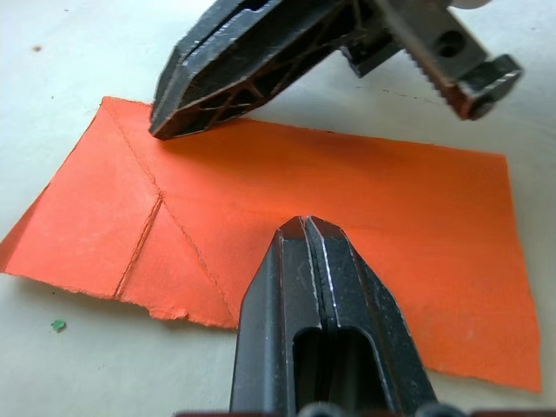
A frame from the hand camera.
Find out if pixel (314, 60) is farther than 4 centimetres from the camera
Yes.
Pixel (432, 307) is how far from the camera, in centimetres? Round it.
9 centimetres.
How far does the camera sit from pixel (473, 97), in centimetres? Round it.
8 centimetres.
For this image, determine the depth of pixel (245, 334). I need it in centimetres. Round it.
6 centimetres.
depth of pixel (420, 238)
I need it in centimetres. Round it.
10 centimetres.
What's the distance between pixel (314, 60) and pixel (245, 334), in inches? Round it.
3 inches.
